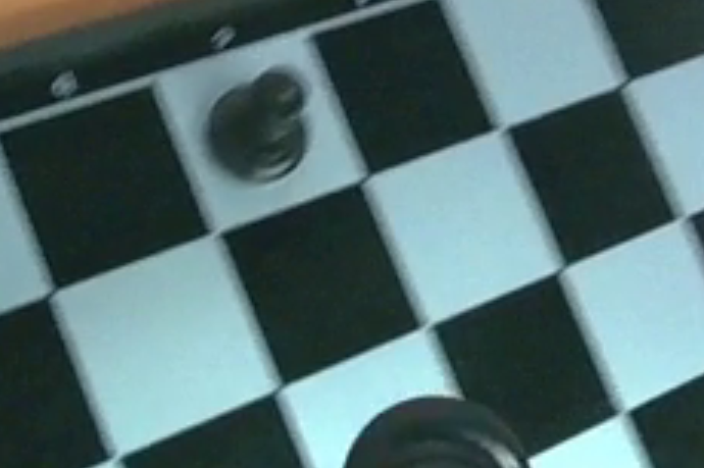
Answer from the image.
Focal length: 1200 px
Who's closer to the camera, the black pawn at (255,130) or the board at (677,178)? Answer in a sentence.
Weighing the black pawn at (255,130) against the board at (677,178) for camera distance, the nearer is the black pawn.
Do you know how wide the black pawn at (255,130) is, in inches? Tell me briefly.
The black pawn at (255,130) is roughly 0.7 inches across.
